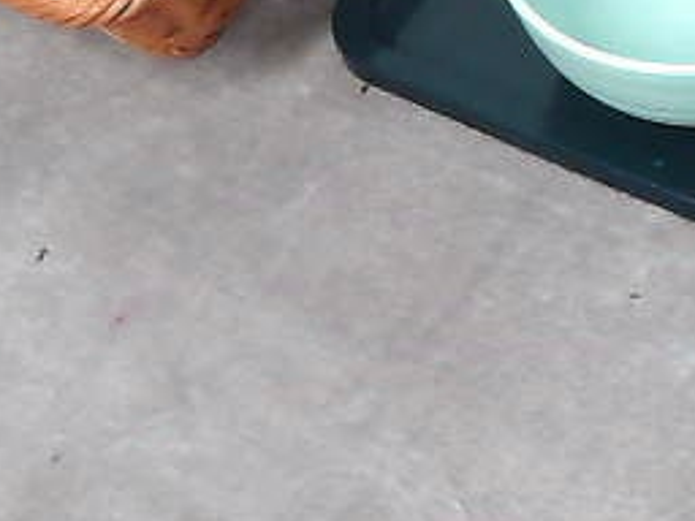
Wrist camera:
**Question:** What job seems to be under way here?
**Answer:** Unclear; no action is visible.

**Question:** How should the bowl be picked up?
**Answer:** Grip it gently by the rim and keep it level in case there is something inside.

**Question:** distance camera the bare grey worktop at (251, 459)
(in centimeters)
**Answer:** 35.3 cm

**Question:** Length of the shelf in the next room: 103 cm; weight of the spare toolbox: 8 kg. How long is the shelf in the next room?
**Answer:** The shelf in the next room is 103 cm long.

**Question:** between the spot at (395, 476) and the spot at (337, 33) which is further from camera
**Answer:** the spot at (337, 33)

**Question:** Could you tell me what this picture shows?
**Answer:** A mottled grey surface with a few dark specks, a dark tray holding a pale mint-green bowl at the upper right, and part of a brown-orange object at the upper left.

**Question:** Does the camera see the spot at (259, 449) from a shorter distance than the spot at (123, 234)?
**Answer:** yes

**Question:** How far is the spot at (620, 419) from me, looking through this camera? (in centimeters)
**Answer:** 32.7 cm

